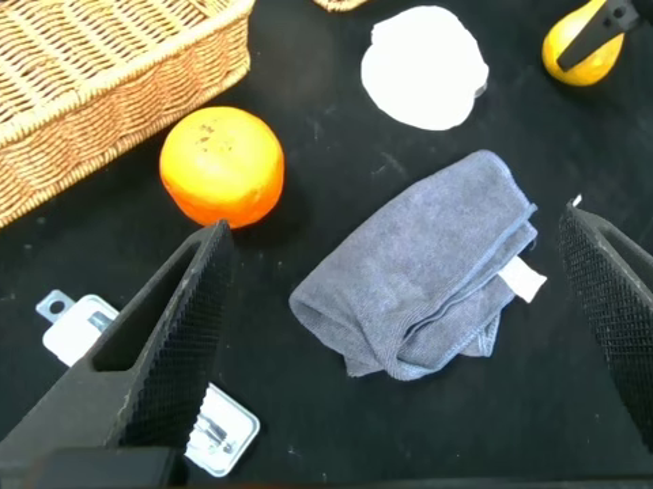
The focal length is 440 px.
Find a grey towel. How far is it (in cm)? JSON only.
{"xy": [400, 299], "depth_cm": 27.0}
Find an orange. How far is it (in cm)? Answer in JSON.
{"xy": [222, 155], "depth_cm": 23.5}
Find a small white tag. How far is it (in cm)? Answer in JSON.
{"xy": [521, 277], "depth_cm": 30.9}
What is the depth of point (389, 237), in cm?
29.5
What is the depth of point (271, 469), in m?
0.244
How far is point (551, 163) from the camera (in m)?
0.386
